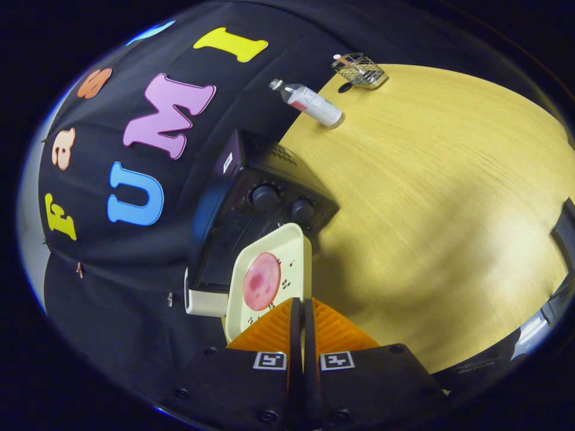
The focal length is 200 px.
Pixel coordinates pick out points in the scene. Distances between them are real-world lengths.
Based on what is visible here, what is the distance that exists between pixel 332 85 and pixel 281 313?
0.689 meters

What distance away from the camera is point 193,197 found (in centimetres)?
80.0

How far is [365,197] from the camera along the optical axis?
0.989 feet

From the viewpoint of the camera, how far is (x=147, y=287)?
86.4cm

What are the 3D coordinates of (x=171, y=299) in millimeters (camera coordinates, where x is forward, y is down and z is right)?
(866, 522, -664)

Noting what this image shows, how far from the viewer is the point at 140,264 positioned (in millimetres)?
821

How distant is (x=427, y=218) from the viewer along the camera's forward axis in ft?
0.678

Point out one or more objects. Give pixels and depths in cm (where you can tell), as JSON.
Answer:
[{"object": "plastic bottle", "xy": [310, 103], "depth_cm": 34.9}, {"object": "small wire basket", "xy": [361, 71]}, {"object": "black toaster oven", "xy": [257, 209], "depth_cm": 25.9}, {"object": "wooden table", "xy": [453, 197], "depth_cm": 18.0}, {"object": "cream-coloured square tray", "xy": [272, 275]}]

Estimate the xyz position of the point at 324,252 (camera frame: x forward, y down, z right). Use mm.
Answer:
(344, 76, 67)

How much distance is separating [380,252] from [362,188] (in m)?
0.128

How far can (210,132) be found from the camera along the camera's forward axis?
25.70 inches

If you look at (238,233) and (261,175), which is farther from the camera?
(238,233)

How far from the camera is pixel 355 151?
1.131ft

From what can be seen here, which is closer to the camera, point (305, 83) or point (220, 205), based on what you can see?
point (220, 205)

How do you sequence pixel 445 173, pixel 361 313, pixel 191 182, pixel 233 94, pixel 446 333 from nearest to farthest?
pixel 446 333
pixel 445 173
pixel 361 313
pixel 233 94
pixel 191 182

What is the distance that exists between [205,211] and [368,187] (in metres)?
0.291

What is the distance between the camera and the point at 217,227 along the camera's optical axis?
27.9 cm

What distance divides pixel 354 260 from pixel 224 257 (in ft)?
0.728
